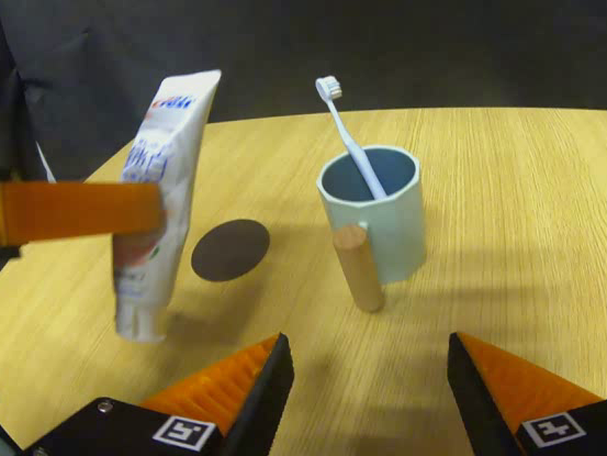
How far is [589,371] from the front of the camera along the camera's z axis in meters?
0.165

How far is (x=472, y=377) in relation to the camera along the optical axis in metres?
0.105

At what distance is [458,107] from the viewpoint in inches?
17.81

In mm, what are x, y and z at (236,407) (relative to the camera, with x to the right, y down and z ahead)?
(-24, 66, 100)

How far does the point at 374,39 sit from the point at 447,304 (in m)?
0.396

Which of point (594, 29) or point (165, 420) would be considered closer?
point (165, 420)

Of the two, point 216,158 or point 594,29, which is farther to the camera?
point 216,158

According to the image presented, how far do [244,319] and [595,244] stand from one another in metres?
0.326

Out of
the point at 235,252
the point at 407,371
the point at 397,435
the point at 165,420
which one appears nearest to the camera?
the point at 165,420

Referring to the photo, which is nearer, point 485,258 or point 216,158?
point 485,258

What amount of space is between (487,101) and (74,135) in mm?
927

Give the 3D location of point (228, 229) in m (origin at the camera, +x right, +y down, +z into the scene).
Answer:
(-0.089, 0.003, 0.414)

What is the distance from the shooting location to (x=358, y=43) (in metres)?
0.426

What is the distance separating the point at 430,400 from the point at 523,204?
22.5 centimetres

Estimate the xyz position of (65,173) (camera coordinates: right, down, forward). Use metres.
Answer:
(-0.659, -0.142, 0.787)

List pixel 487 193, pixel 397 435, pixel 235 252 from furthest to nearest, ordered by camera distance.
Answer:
pixel 235 252, pixel 487 193, pixel 397 435

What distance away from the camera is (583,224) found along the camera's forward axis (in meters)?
0.250

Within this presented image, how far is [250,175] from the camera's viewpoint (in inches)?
19.20

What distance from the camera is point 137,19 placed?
19.63 inches

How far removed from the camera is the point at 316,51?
459 millimetres

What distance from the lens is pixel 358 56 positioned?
1.457 feet

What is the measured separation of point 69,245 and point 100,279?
0.551 feet

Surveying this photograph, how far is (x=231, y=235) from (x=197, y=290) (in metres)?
0.085
